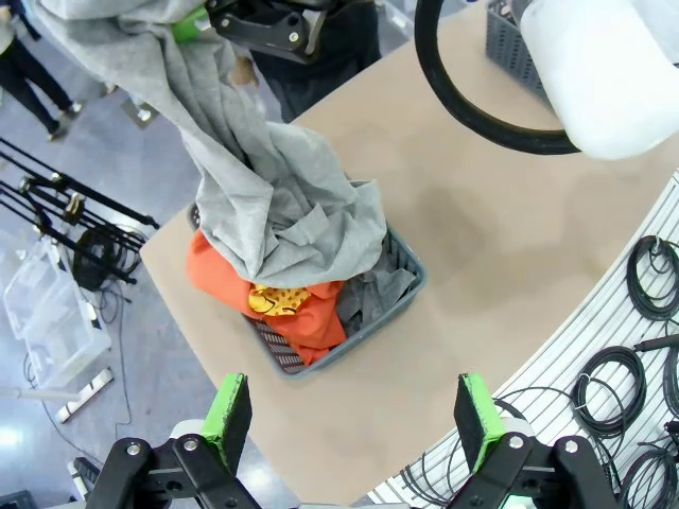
How far away from the viewer does the orange T-shirt at <286, 309> sit? A rough figure will do.

46 cm

How far away from the viewer does the point at <284, 475> sit? A rough figure will do.

53 cm

How far away from the viewer does the point at <470, 190> sit? A rough figure will do.

61 cm

